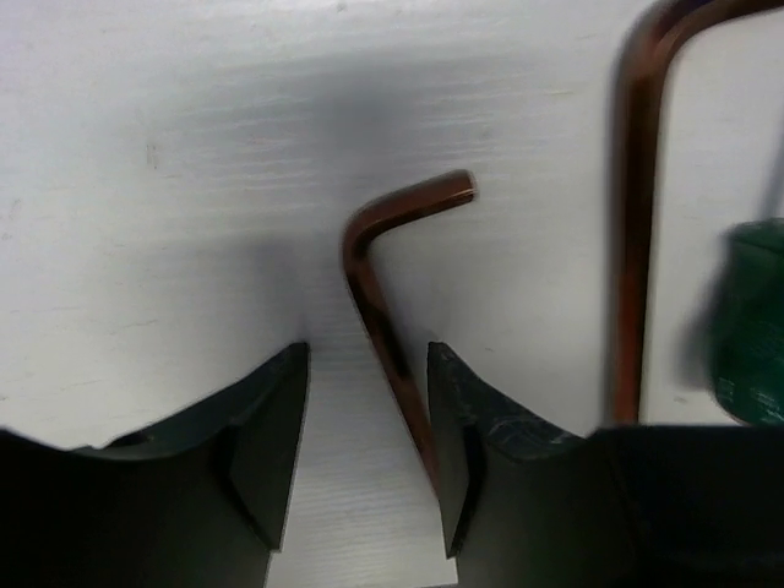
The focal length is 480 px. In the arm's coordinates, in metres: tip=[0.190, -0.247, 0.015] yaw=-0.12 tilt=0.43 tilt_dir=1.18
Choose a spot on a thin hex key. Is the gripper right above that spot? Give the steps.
Thin hex key: at (450, 190)
Going straight down, the gripper lands at: (364, 348)
Offset right in the image ~ 0.023 m
Offset up in the image ~ 0.051 m
Image right, in the arm's axes = (cos(yaw), sin(yaw)) = (cos(-0.12), sin(-0.12)) = (0.993, -0.120)
Image up, in the arm's axes = (-sin(yaw), cos(yaw)) = (0.120, 0.993)
Move = offset right * image right + offset up * image up = 0.023 * (0.993, -0.120) + 0.051 * (0.120, 0.993) = (0.029, 0.048) m
New position = tip + move = (0.190, -0.247) + (0.029, 0.048) = (0.219, -0.199) m
Distance to move = sqrt(0.029**2 + 0.048**2) = 0.056 m
Lined up (within 0.02 m)? 0.056 >= 0.02, so no
